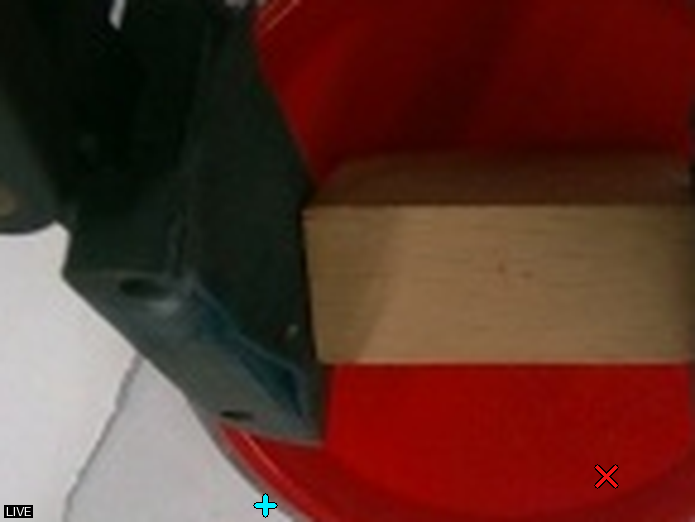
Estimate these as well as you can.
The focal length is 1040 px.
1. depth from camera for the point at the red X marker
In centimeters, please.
about 11.8 cm
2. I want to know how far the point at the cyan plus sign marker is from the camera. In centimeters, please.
about 13.7 cm
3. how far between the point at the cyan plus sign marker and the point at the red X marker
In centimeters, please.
about 4.5 cm
